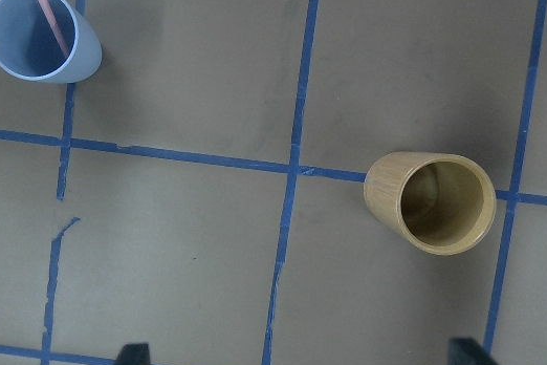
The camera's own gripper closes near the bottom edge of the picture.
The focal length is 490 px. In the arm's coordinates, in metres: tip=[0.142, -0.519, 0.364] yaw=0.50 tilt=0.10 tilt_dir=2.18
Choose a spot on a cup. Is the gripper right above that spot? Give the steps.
Cup: at (41, 34)
Spot straight below the gripper: (276, 224)
Offset right in the image ≈ -0.230 m
Offset up in the image ≈ 0.200 m
Image right, in the arm's axes = (cos(yaw), sin(yaw)) = (cos(0.50), sin(0.50)) = (0.878, 0.479)
Image up, in the arm's axes = (-sin(yaw), cos(yaw)) = (-0.479, 0.878)
Move = offset right · image right + offset up · image up = -0.230 · (0.878, 0.479) + 0.200 · (-0.479, 0.878) = (-0.298, 0.065) m
New position = tip + move = (0.142, -0.519) + (-0.298, 0.065) = (-0.156, -0.454) m
Distance to move = √((-0.298)² + 0.065²) = 0.305 m
Lined up (within 0.02 m)? 0.305 ≥ 0.02, so no
